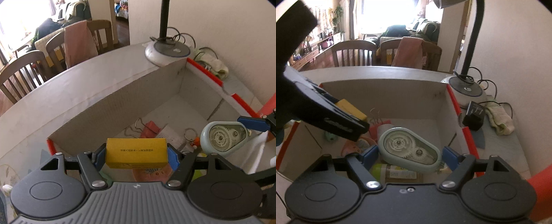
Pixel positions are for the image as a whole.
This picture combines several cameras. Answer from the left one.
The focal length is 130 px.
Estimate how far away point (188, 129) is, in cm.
25.4
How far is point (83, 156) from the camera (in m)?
0.095
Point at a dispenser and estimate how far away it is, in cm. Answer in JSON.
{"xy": [224, 137], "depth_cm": 13.3}
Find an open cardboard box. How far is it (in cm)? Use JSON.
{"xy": [110, 107], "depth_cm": 18.6}
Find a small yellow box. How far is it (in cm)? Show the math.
Location: (136, 152)
Opposite edges: (105, 153), (167, 153)
Size in pixels = 167 - 105 = 62 px
Real size ≈ 6.2 cm
Depth = focal length * real size / size in pixels = 130 * 6.2 / 62 = 13.0 cm
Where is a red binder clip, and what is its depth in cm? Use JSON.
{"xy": [150, 128], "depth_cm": 23.2}
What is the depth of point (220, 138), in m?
0.133
